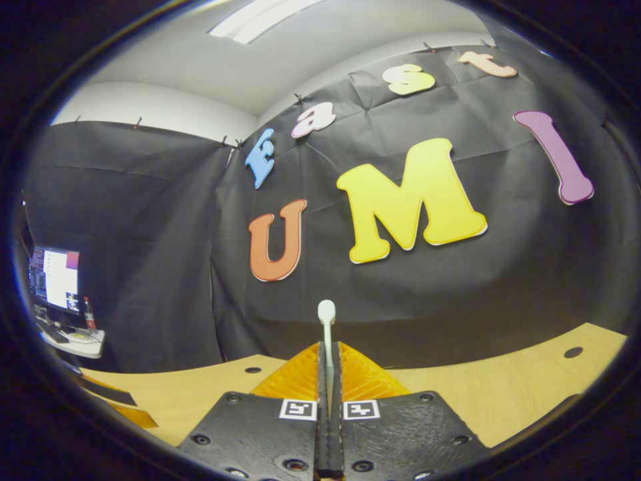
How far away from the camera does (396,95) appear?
58.4cm

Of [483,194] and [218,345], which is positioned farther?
[218,345]

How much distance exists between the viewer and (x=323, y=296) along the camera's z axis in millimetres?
573

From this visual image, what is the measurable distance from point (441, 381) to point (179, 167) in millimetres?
1670

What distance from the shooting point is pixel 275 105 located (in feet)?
5.687

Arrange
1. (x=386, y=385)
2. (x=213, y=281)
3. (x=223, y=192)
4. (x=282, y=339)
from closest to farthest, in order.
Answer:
(x=386, y=385) → (x=282, y=339) → (x=213, y=281) → (x=223, y=192)

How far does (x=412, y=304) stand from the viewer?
1.378 ft

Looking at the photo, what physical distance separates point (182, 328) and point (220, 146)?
1.403 metres

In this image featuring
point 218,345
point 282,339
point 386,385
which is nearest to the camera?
point 386,385

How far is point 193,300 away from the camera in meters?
0.889

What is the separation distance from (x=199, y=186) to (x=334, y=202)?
3.329ft

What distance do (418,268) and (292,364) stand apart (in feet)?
1.317

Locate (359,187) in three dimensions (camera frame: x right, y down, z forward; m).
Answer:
(0.110, -0.173, 0.589)

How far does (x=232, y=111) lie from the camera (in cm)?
164.6

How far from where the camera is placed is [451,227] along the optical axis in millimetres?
403

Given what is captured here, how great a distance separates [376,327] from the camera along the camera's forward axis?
459 mm

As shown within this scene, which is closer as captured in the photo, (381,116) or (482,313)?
(482,313)

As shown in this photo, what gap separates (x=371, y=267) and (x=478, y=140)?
483 mm

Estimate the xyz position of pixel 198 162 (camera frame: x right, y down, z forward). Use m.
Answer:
(-0.843, -0.614, 1.204)

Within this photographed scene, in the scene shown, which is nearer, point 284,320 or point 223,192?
point 284,320

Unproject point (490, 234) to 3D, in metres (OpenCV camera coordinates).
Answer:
(0.351, -0.017, 0.342)

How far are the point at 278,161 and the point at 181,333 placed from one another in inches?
40.50

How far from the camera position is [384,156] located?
56.4 cm
